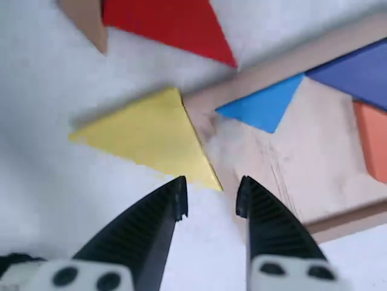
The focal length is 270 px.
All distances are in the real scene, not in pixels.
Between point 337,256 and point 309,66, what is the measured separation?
14.7cm

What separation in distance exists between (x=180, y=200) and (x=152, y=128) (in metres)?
0.050

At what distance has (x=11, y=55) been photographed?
14.1cm

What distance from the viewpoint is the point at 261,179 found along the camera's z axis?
17.5 centimetres

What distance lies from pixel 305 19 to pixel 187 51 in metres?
0.060

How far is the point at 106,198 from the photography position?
17.9cm

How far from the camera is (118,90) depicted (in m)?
0.149

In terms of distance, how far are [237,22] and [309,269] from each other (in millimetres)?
112

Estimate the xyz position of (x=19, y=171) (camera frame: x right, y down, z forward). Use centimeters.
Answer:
(-11.2, 1.6, 17.0)

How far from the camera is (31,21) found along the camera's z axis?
0.134 m

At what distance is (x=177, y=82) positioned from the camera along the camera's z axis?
14.8 cm

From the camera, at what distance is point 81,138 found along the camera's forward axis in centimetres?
15.5

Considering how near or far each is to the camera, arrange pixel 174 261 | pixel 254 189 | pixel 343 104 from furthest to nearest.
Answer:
pixel 174 261
pixel 343 104
pixel 254 189

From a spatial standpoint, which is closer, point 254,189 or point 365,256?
point 254,189

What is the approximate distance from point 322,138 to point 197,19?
0.096 metres

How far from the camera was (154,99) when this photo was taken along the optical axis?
0.142m

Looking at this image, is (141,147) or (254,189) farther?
(141,147)

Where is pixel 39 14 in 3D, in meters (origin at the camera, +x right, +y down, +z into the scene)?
(-0.078, -0.064, 0.133)

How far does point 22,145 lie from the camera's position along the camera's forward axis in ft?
0.534

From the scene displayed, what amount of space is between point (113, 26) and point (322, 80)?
0.106 m

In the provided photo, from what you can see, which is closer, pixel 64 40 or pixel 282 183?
pixel 64 40

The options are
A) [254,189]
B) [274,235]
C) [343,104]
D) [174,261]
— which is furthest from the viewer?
[174,261]

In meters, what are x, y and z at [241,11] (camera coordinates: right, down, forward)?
(0.020, -0.065, 0.132)
